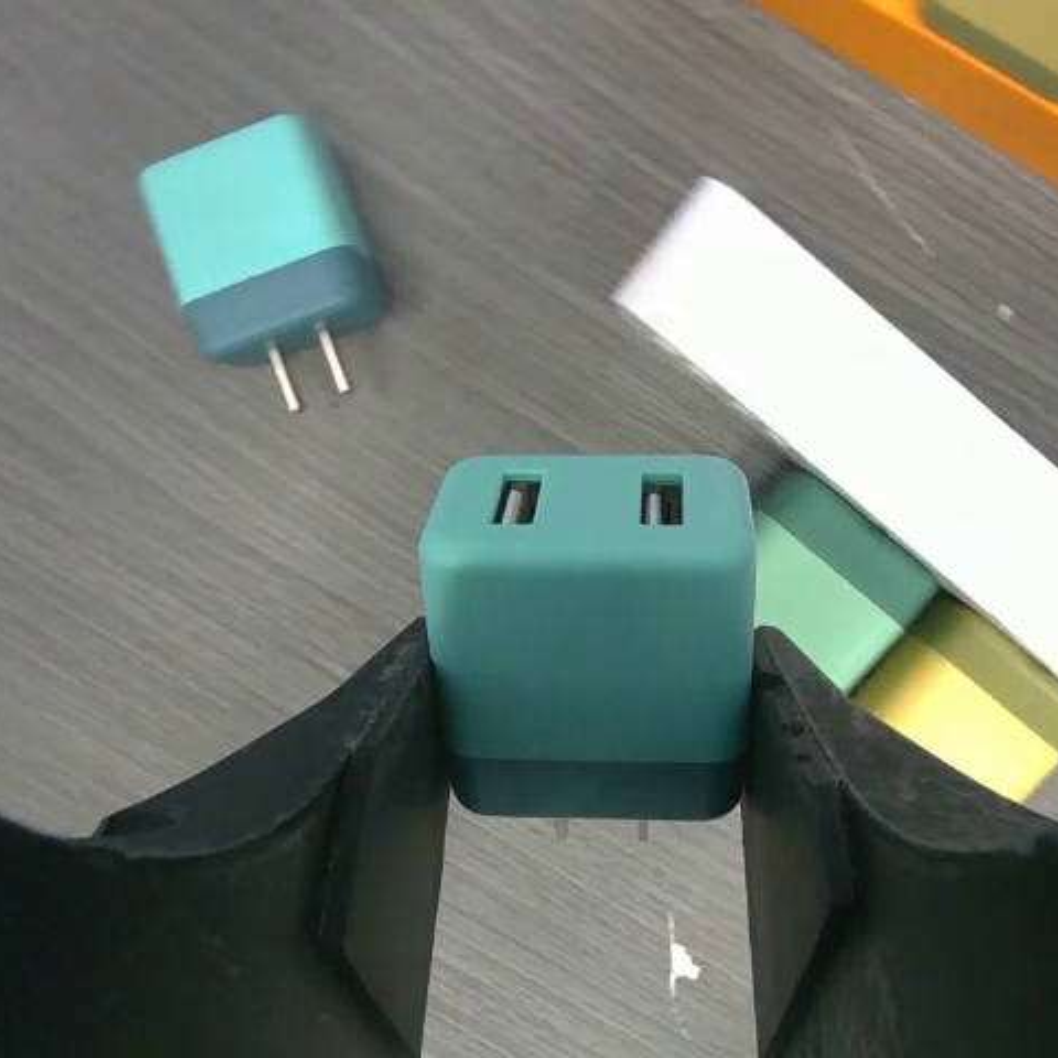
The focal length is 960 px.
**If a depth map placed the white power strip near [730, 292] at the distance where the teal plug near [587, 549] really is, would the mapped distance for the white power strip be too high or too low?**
too low

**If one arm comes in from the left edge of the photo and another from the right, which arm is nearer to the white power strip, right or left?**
right

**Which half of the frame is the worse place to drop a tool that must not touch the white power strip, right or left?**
right

